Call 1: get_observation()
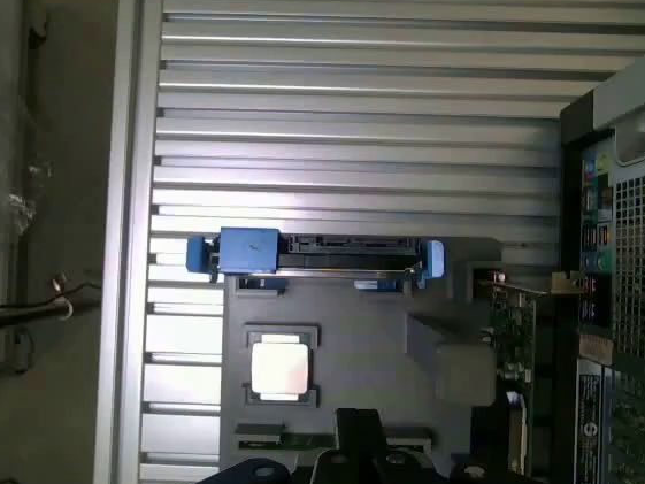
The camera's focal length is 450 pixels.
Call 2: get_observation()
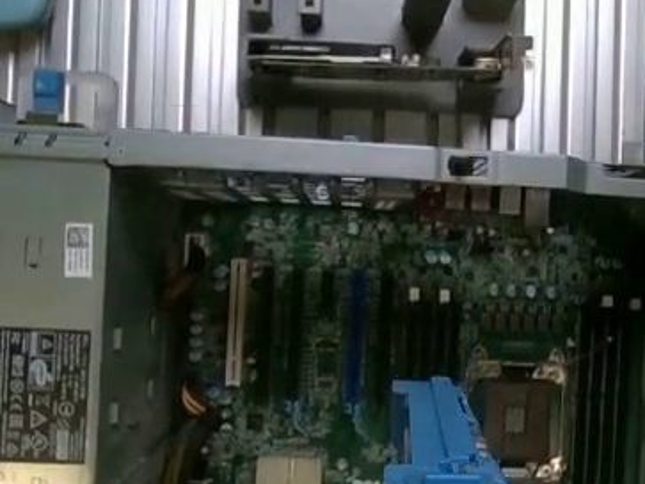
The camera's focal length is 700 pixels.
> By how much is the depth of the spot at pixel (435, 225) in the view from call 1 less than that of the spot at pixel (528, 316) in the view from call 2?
12.4 centimetres.
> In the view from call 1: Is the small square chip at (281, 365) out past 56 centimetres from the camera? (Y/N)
N.
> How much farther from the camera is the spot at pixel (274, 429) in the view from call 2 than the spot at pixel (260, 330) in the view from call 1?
15.1 centimetres.
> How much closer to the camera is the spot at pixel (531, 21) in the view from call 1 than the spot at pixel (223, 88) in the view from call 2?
14.4 centimetres.
